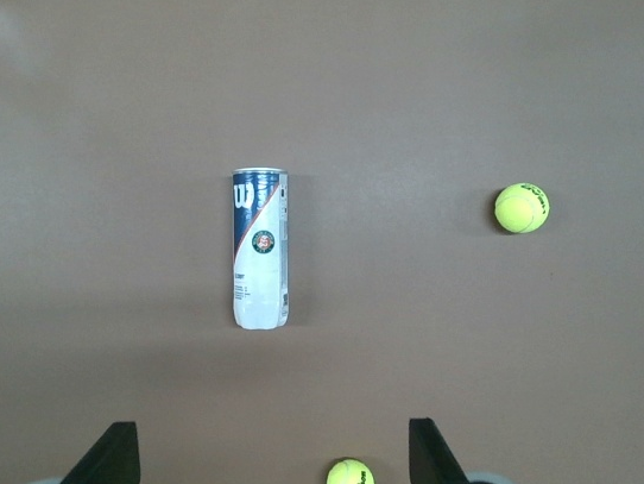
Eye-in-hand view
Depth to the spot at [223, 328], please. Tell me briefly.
I'd say 26.0 inches.

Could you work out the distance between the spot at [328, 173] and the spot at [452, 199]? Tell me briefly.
My estimate is 7.0 inches.

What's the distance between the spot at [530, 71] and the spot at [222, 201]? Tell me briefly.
They're about 18.3 inches apart.

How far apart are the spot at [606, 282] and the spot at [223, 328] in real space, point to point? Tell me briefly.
That's roughly 21.7 inches.

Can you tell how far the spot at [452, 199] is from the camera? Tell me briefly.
Looks like 25.9 inches.

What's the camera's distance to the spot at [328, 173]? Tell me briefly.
Close to 25.8 inches.

